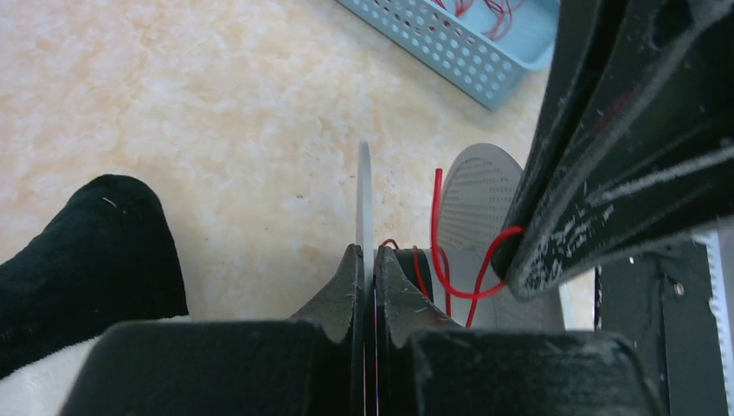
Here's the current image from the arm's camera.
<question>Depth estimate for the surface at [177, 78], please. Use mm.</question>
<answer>roughly 405 mm</answer>
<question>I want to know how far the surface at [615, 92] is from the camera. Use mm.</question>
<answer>roughly 87 mm</answer>
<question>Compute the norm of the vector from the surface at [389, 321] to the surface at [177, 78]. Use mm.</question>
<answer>roughly 426 mm</answer>
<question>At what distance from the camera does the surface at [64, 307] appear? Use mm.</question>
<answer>roughly 191 mm</answer>
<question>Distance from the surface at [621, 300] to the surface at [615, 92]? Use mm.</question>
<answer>roughly 350 mm</answer>
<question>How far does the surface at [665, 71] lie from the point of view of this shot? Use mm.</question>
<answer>roughly 80 mm</answer>
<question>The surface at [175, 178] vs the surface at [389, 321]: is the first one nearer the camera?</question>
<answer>no</answer>
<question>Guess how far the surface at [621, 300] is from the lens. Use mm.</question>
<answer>roughly 360 mm</answer>
